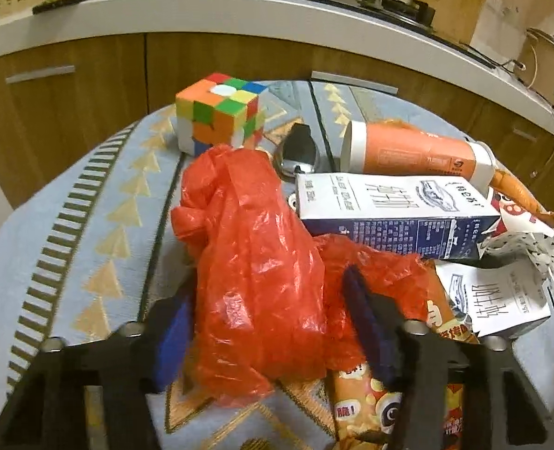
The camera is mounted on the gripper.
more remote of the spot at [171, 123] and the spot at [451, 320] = spot at [171, 123]
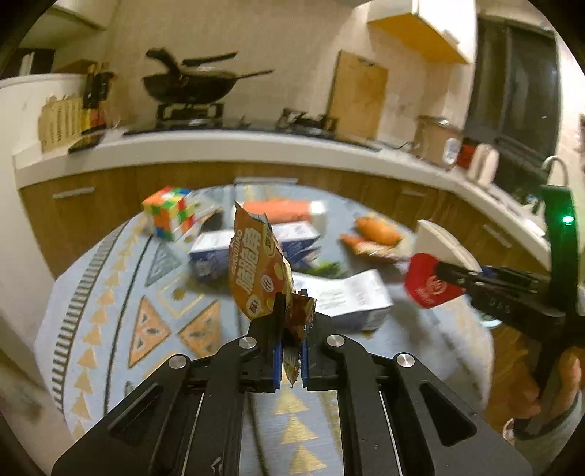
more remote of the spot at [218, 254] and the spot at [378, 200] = spot at [378, 200]
